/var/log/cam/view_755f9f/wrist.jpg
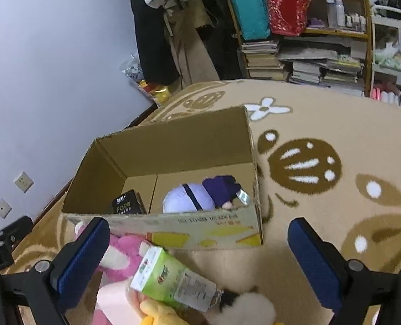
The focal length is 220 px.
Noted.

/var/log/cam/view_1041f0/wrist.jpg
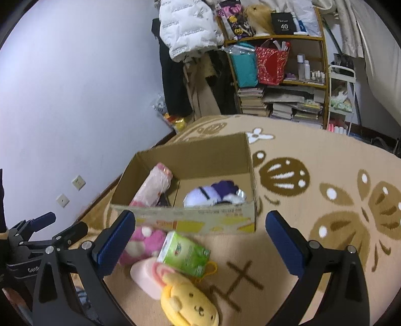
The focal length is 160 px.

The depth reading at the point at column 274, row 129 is 17.1 in.
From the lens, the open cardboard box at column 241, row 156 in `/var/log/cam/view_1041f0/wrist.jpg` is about 11.7 in away.
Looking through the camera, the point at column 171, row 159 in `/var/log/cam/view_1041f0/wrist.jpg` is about 12.9 in away.
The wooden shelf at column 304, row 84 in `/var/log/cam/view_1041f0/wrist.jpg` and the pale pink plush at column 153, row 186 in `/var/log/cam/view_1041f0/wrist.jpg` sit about 39.8 in from each other.
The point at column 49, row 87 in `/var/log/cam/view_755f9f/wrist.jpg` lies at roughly 34.2 in from the camera.
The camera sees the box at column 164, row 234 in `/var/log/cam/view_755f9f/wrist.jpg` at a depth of 9.1 in.
